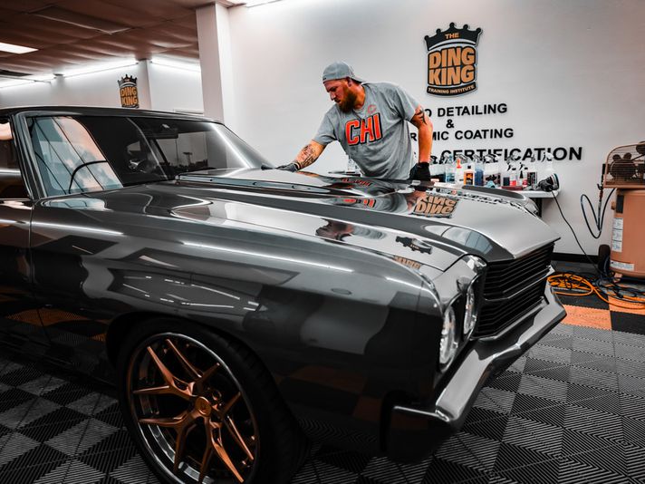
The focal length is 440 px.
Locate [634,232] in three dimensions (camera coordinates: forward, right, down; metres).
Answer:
(3.74, 2.68, -0.08)

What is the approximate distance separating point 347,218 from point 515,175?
3.77 metres

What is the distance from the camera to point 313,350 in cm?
113

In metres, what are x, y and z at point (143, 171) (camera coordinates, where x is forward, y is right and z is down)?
(2.00, -0.80, -0.31)

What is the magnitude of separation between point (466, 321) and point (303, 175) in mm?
1179

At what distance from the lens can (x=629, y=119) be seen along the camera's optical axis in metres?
4.39

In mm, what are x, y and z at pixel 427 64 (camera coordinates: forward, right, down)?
(5205, 1238, -2094)

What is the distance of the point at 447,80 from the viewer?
201 inches

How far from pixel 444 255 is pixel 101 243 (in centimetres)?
110

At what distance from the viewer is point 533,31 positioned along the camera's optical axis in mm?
4645

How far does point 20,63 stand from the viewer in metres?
11.1

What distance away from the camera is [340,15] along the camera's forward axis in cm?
561

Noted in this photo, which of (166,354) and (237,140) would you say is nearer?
(166,354)

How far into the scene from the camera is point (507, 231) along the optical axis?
1549 mm

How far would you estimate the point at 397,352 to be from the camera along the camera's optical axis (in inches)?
41.7

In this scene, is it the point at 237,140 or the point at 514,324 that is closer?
the point at 514,324

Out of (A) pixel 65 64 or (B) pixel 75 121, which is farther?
(A) pixel 65 64

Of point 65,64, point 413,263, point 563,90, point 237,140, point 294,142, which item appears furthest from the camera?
point 65,64

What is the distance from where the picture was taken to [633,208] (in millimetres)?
3737

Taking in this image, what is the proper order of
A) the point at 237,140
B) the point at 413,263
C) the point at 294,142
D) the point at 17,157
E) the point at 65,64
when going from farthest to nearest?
the point at 65,64 → the point at 294,142 → the point at 237,140 → the point at 17,157 → the point at 413,263

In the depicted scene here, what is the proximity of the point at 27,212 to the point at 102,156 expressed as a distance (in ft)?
1.22

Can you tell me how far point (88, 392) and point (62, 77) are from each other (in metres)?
13.3

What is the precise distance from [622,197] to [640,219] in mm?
236
